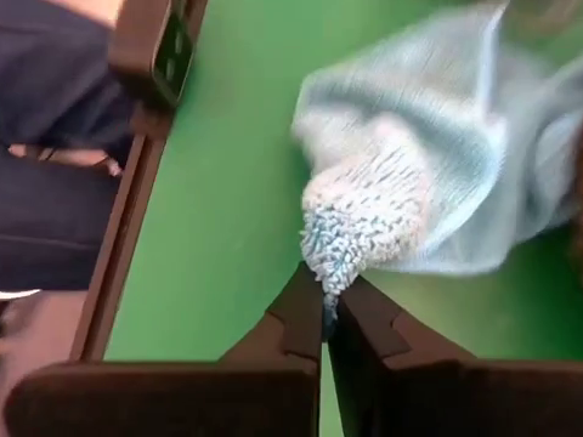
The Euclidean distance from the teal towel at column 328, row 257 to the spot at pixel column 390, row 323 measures 3.1 cm.
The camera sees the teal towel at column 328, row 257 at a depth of 9.8 cm.
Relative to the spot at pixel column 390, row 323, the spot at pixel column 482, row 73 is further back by 12.0 cm.
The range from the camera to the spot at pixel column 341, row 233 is 10.5 cm.
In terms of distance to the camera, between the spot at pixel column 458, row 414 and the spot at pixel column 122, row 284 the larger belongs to the spot at pixel column 122, row 284.
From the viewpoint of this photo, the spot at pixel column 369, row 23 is 26.6 cm away.
